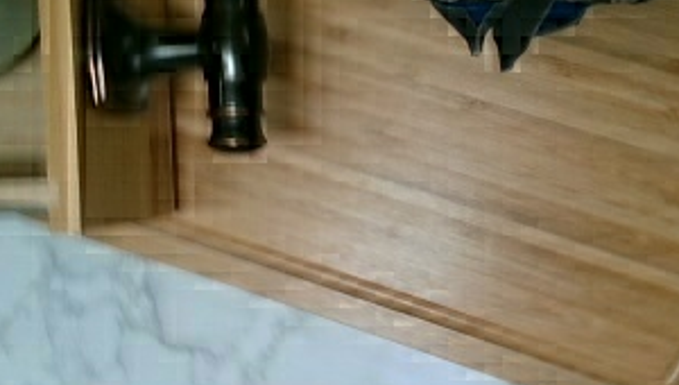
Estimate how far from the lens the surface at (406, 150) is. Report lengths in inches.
It's about 13.6 in away.

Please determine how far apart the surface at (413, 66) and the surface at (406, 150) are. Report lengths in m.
I'd say 0.041 m.

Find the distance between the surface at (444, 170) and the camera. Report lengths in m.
It's roughly 0.343 m from the lens.

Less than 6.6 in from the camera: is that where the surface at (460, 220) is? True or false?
false

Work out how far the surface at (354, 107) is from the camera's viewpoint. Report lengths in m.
0.347 m or so.

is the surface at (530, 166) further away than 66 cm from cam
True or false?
false

